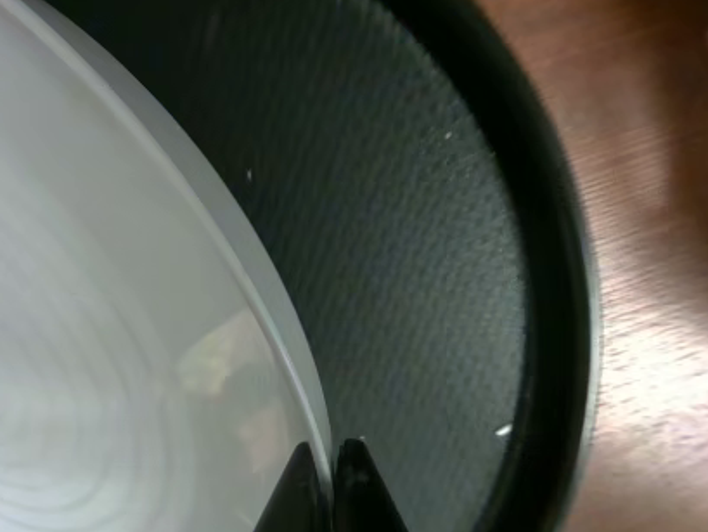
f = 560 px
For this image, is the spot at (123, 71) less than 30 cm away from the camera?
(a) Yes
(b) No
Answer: a
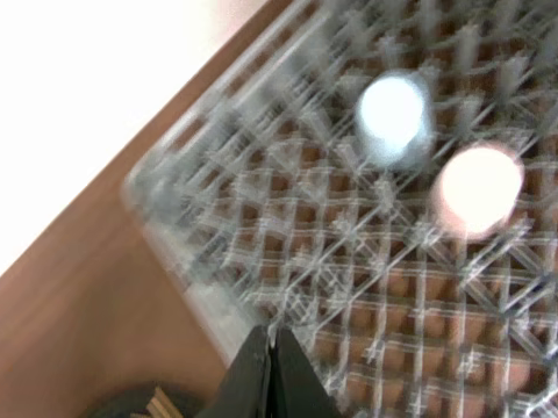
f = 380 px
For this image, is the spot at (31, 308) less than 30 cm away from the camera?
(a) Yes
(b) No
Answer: b
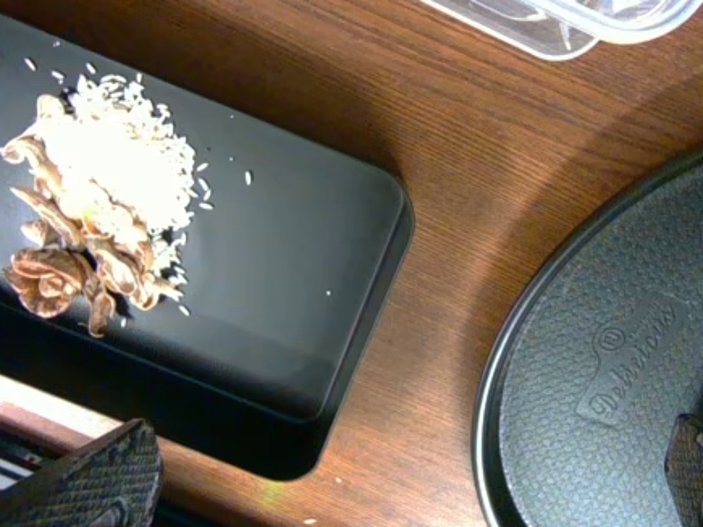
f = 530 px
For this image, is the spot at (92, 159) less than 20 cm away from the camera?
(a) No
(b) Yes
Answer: a
